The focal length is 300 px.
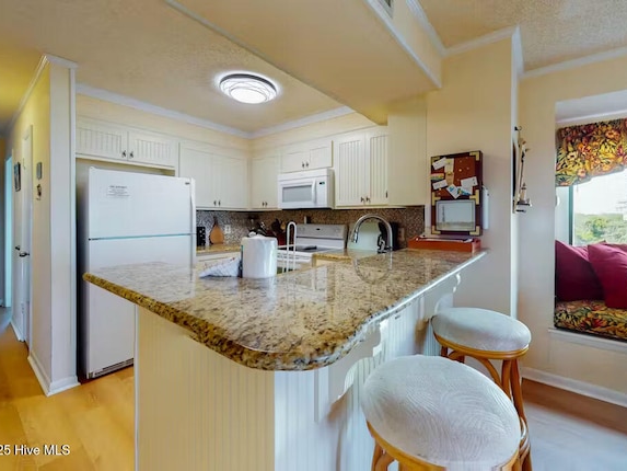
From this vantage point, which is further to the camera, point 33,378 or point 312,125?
point 312,125

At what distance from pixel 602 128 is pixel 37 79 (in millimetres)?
4515

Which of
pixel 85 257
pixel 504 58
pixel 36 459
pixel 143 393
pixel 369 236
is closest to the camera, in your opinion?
pixel 143 393

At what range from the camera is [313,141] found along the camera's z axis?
10.9 feet

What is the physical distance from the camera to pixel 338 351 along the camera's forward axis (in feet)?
1.49

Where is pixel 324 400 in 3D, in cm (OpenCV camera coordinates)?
(3, 41, 75)

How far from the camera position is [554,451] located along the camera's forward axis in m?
1.55

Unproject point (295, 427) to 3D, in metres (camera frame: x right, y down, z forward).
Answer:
(-0.04, 0.44, 0.68)

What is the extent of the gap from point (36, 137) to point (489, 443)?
3.39 metres

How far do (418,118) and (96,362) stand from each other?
3.02 m

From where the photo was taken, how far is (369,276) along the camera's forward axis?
3.29ft

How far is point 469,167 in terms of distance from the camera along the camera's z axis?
6.04ft

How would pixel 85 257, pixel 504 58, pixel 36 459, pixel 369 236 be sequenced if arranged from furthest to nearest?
pixel 369 236, pixel 85 257, pixel 504 58, pixel 36 459

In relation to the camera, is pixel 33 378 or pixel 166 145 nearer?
pixel 33 378

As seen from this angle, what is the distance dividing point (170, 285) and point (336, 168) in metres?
2.54

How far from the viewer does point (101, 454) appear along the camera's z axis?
1.56 m

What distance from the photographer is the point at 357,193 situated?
9.84 feet

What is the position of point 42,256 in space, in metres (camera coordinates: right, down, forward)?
(-2.06, 0.16, 2.30)

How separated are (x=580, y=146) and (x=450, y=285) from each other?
7.03 ft

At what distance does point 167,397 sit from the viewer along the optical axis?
97 centimetres

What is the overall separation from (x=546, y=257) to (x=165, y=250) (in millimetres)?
3076

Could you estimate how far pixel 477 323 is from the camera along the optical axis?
1.24 m

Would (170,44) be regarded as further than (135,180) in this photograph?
No
